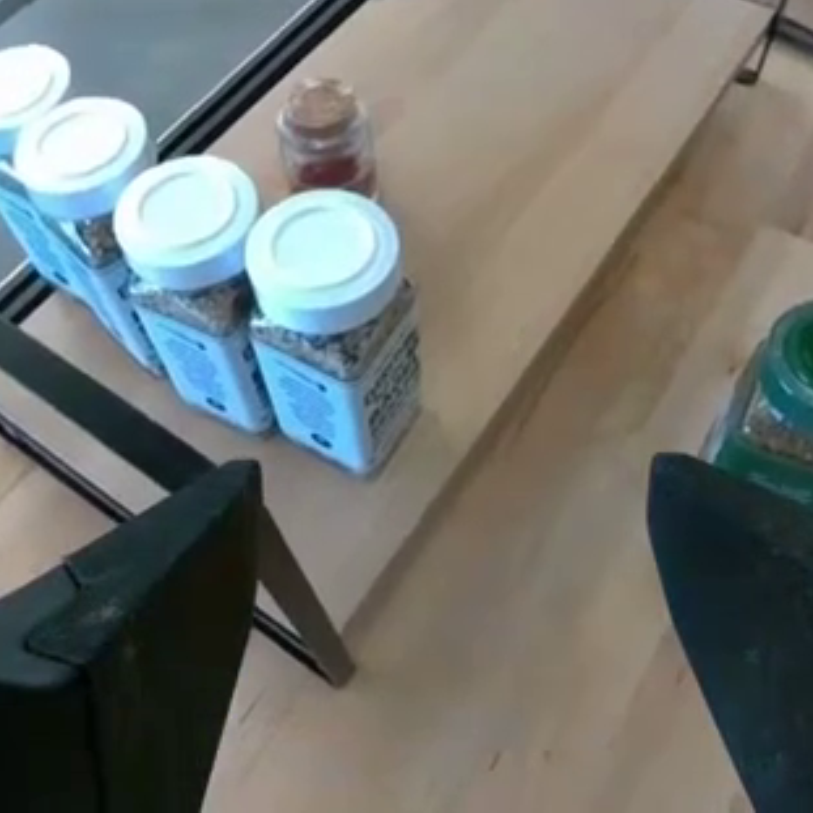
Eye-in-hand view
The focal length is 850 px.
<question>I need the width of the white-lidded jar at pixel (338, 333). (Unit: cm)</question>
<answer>5 centimetres</answer>
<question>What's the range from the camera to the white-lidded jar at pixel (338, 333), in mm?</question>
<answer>241 millimetres</answer>
